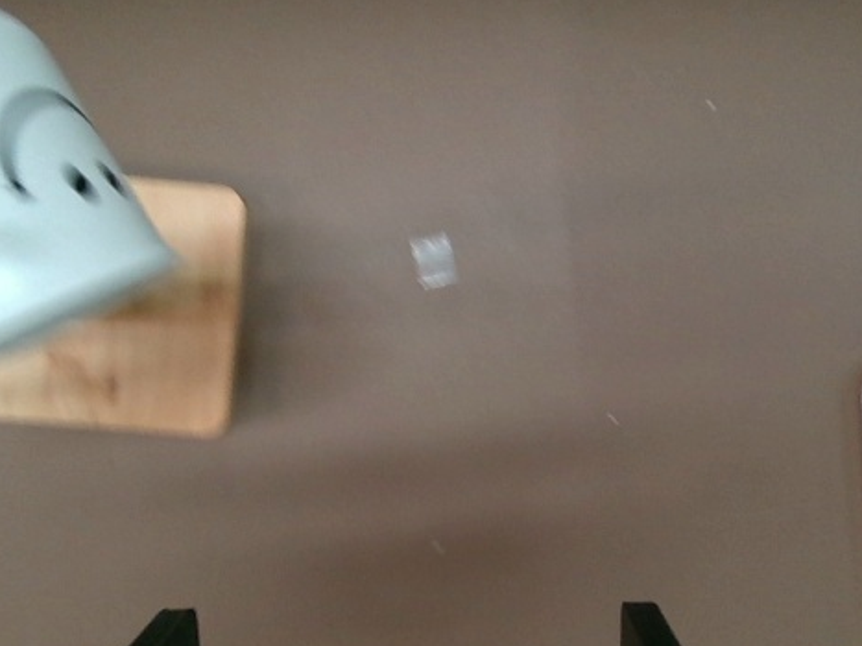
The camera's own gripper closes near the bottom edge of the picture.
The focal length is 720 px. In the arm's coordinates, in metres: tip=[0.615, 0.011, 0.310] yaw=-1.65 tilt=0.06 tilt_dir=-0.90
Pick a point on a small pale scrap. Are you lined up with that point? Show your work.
Small pale scrap: pixel (431, 250)
Where the gripper would land: (423, 423)
Offset right in the picture ≈ 0.007 m
Offset up in the picture ≈ 0.117 m
Picture right, in the arm's axes = (cos(yaw), sin(yaw)) = (cos(-1.65), sin(-1.65)) = (-0.079, -0.997)
Picture up, in the arm's axes = (-sin(yaw), cos(yaw)) = (0.997, -0.079)
Move = offset right · picture right + offset up · picture up = 0.007 · (-0.079, -0.997) + 0.117 · (0.997, -0.079) = (0.116, -0.016) m
Target = tip + move = (0.615, 0.011) + (0.116, -0.016) = (0.731, -0.005) m
Length of the move = √(0.116² + (-0.016)²) = 0.117 m
Lined up (within 0.02 m)? 0.117 ≥ 0.02, so no
